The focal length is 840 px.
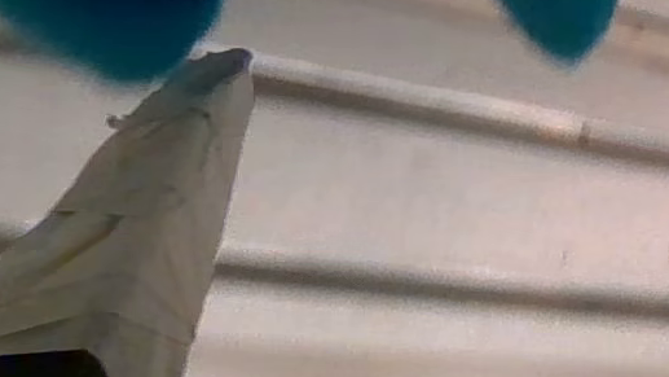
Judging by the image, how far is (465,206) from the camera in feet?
0.79

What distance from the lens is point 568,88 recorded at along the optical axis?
23.5 cm

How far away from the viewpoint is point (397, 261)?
0.24 m

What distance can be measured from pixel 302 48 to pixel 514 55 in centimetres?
5.9

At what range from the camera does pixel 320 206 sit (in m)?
0.23

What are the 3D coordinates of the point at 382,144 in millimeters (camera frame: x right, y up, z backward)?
(13, 12, -230)

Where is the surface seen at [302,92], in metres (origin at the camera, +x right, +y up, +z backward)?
(-0.008, 0.025, -0.221)

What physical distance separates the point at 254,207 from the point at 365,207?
0.098 feet

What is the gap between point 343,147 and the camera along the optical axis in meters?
0.23

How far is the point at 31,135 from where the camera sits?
21.0cm

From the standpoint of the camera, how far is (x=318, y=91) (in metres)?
0.22

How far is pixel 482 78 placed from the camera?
0.23 meters

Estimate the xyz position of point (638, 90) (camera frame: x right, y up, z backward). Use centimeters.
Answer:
(9.0, 2.9, -24.0)

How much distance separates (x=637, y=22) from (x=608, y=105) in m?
0.03

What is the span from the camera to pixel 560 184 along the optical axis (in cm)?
24.5
